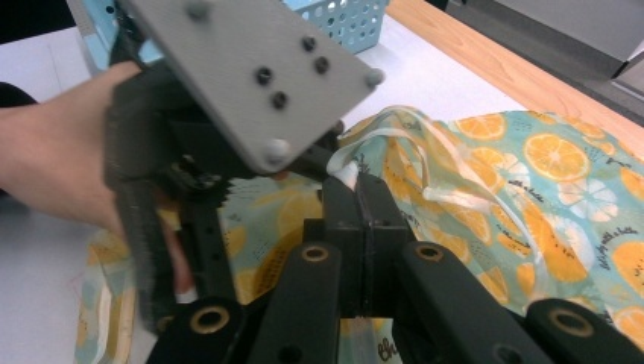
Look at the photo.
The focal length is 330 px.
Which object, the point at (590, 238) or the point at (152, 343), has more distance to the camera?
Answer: point at (590, 238)
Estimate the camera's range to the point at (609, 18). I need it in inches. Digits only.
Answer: 48.9
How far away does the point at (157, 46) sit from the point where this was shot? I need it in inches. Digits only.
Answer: 3.2
